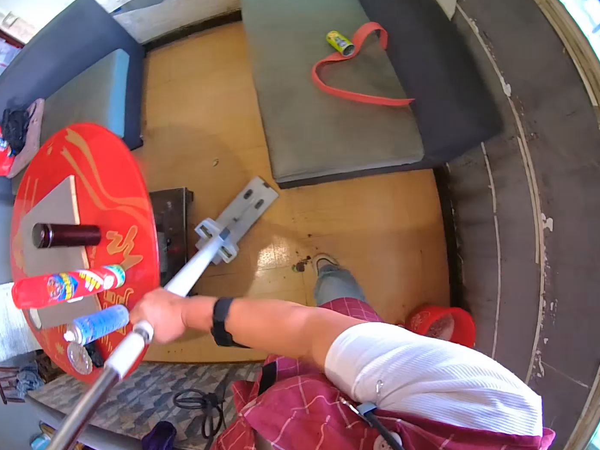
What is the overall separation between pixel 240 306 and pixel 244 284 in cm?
90.6

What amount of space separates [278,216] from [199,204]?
1.360 ft

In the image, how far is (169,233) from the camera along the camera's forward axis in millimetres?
1061

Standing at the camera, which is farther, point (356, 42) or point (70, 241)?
point (356, 42)

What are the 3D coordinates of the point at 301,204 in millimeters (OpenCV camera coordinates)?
(5, -91, 1192)

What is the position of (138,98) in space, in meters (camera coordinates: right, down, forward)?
(-0.939, -0.779, 1.232)

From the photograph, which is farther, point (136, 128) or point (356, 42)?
point (136, 128)

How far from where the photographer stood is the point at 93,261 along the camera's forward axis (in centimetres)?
59.8

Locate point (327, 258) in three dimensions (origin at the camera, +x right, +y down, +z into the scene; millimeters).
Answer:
(122, 148, 1160)

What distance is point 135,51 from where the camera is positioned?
1.160 metres

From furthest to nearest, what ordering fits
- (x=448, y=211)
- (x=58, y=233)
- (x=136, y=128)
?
(x=136, y=128) > (x=448, y=211) > (x=58, y=233)

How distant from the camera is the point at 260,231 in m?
1.204

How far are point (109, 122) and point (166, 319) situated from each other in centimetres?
116.9

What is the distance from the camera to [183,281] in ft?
1.762

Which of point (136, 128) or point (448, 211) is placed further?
point (136, 128)

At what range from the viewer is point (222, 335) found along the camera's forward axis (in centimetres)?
35.3

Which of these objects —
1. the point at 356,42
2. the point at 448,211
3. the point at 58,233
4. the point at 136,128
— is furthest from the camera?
the point at 136,128

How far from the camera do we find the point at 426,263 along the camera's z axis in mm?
1151

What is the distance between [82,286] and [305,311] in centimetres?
50.4

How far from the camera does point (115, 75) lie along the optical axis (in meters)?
0.964

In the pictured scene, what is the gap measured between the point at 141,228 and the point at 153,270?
114 mm

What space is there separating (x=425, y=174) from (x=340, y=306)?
33.99 inches

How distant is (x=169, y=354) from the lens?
3.887 ft
